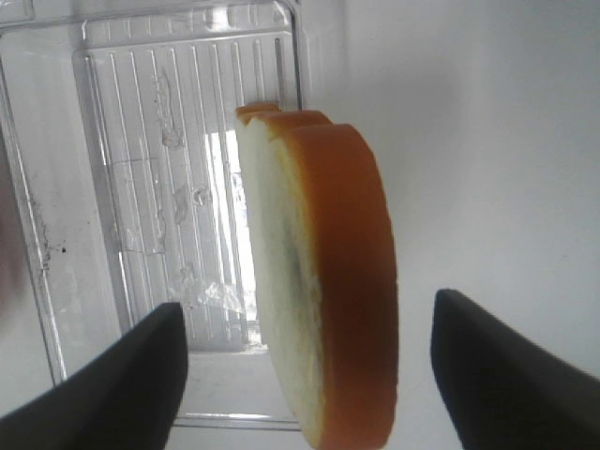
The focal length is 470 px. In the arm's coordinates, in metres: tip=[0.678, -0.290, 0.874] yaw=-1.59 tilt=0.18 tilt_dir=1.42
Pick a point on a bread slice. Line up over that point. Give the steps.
Bread slice: at (319, 280)
Where the gripper would land: (301, 327)
Gap right in the image ≈ 0.005 m
Gap up in the image ≈ 0.016 m
Image right, in the arm's axes = (cos(yaw), sin(yaw)) = (cos(-1.59), sin(-1.59)) = (-0.019, -1.000)
Image up, in the arm's axes = (-sin(yaw), cos(yaw)) = (1.000, -0.019)
Move = gap right × image right + gap up × image up = 0.005 × (-0.019, -1.000) + 0.016 × (1.000, -0.019) = (0.016, -0.005) m
Target = tip + move = (0.678, -0.290) + (0.016, -0.005) = (0.694, -0.295) m
Length of the move = √(0.016² + (-0.005)²) = 0.017 m
Lined up before the move (within 0.02 m)? 0.017 < 0.02, so yes
